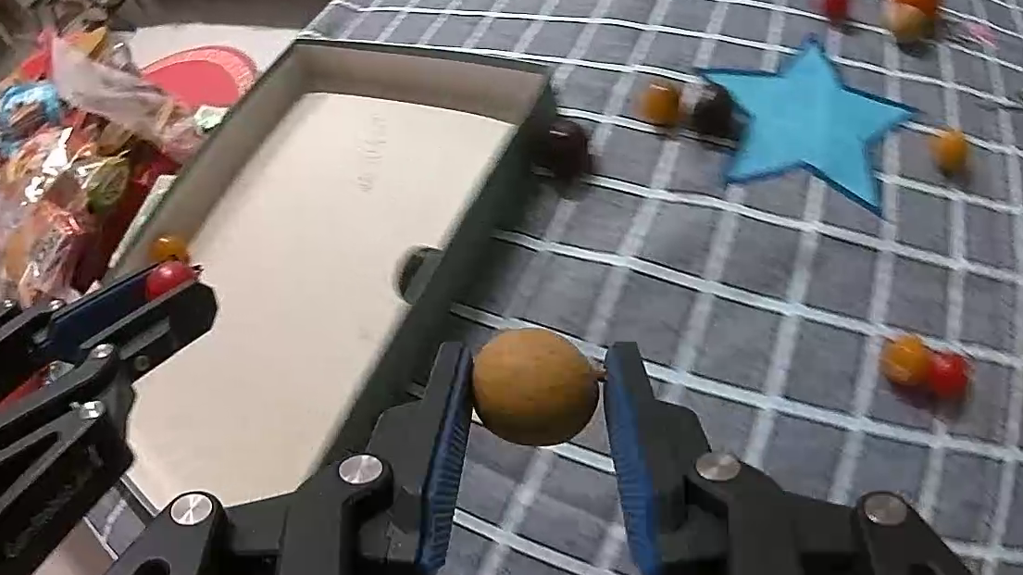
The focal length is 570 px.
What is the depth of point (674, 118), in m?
0.291
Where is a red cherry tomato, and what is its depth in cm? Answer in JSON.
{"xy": [947, 369], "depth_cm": 17.7}
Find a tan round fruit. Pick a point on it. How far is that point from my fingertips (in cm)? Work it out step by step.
Where the fingertips would meet: at (540, 376), depth ≈ 12.9 cm
Tan round fruit: at (536, 390), depth ≈ 10.4 cm
Forward = object depth - fingertip depth = 10.4 - 12.9 = -2.5 cm
Right of the fingertips ≈ -0.1 cm
Down from the fingertips ≈ -0.4 cm
Total distance = sqrt(forward^2 + right^2 + down^2) = sqrt((-2.5)^2 + (-0.1)^2 + (-0.4)^2) = 2.5 cm
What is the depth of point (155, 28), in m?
1.956
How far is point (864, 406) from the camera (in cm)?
19.2
